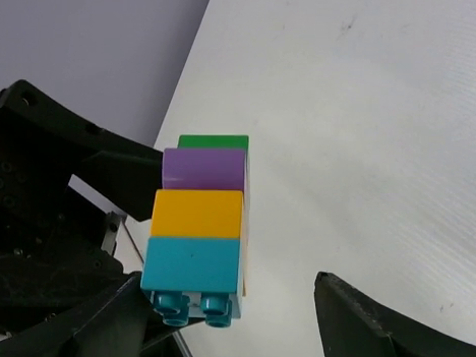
Question: Does the gripper's pointing line miss the yellow brick near [183, 213] by more than 1.1 cm?
Answer: yes

Question: Is the gripper's alignment error with respect to the green brick near [187, 139] more than 1 cm?
Answer: yes

Question: If the robot moves its gripper to the right, does the gripper move toward the purple brick near [189, 169]?
Answer: no

Question: If the camera-carrying gripper advances 5 cm, do the fingertips travel past the point even with the green brick near [187, 139]?
Answer: no

